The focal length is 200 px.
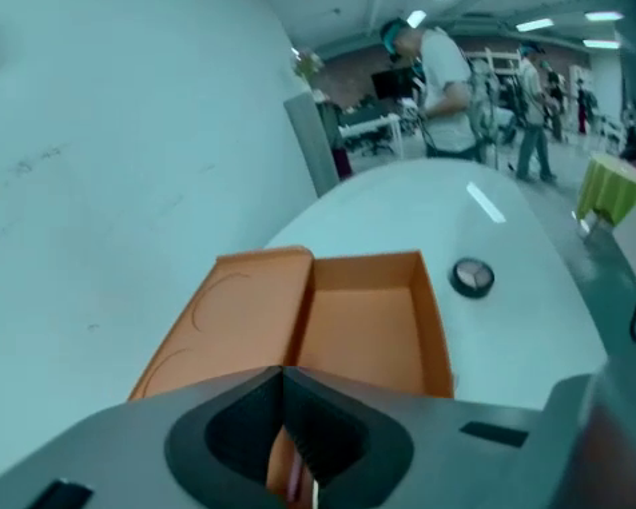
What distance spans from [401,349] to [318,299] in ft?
0.365

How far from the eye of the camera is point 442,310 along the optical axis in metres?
0.206

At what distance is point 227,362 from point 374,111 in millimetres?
3815

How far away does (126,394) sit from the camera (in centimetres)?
14.8

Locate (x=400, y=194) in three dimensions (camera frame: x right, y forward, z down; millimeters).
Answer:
(177, 424, -128)

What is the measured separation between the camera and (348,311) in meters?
0.227

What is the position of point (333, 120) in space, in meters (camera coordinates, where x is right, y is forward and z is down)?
(0.138, 1.351, -0.964)

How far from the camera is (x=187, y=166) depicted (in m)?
0.300

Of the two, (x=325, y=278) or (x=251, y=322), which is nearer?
(x=251, y=322)

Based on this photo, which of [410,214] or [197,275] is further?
[410,214]

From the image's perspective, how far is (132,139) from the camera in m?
0.196

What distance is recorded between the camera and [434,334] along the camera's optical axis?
0.485 feet

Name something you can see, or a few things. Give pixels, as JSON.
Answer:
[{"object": "people", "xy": [444, 76]}]

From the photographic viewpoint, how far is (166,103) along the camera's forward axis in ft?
0.819

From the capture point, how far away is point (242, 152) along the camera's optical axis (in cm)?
47.1

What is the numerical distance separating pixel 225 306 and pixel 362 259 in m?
0.155

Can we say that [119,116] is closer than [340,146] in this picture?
Yes

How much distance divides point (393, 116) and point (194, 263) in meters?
3.776
